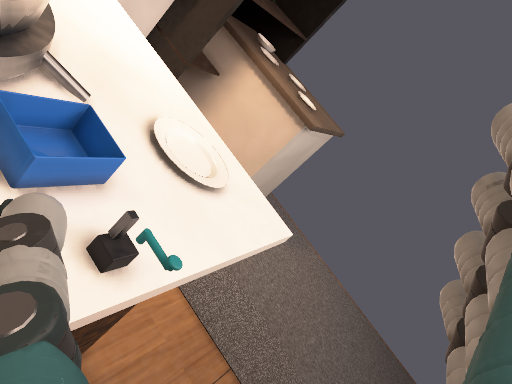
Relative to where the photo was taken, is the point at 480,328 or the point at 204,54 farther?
the point at 204,54

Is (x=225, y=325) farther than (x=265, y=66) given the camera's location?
No

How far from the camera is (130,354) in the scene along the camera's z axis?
5.437 ft

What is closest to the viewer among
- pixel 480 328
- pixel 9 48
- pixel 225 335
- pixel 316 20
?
pixel 480 328

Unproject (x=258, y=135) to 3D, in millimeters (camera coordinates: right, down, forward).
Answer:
(17, -379, 2853)

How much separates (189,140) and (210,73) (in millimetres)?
1923

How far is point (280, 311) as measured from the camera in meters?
2.608

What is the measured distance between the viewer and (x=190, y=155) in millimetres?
1147

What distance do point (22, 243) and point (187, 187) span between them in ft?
3.027

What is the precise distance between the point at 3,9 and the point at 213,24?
1914 millimetres

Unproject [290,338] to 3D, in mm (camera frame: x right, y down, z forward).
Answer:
(202, 859, 2493)

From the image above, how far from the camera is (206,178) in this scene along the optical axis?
1098 mm

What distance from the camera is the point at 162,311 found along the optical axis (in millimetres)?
1927

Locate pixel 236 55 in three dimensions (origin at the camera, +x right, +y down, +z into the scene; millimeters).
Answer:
(-133, -929, 2894)

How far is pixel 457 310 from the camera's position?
0.147 m

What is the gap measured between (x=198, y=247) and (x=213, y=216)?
144 millimetres

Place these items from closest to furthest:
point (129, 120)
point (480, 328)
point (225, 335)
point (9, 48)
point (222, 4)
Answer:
point (480, 328) → point (9, 48) → point (129, 120) → point (225, 335) → point (222, 4)

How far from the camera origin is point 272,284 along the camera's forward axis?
2752 millimetres

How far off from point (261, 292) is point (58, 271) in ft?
8.373

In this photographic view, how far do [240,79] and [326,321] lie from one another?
1.764m

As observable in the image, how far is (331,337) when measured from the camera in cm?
284.7

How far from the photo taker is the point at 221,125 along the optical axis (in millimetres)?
2977

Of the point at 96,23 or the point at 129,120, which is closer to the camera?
the point at 129,120
